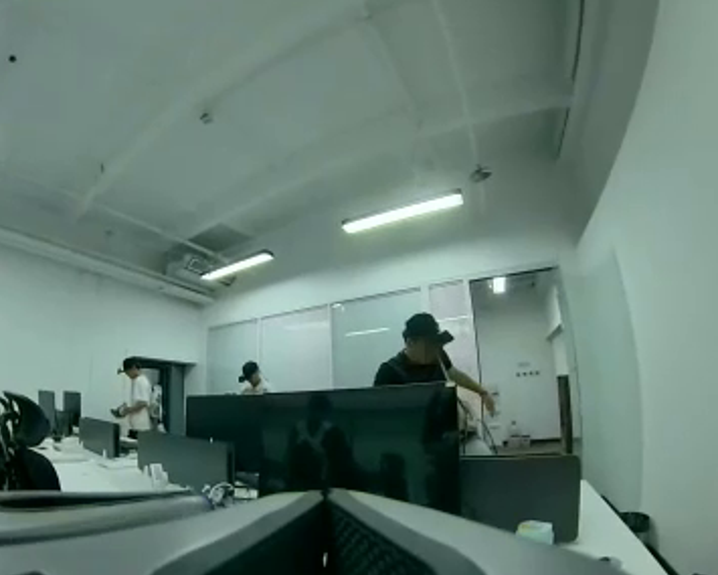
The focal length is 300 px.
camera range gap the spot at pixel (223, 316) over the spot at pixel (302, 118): 1.81 meters
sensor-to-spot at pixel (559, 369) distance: 2.85 meters
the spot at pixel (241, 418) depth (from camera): 1.22 meters
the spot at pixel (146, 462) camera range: 1.23 meters
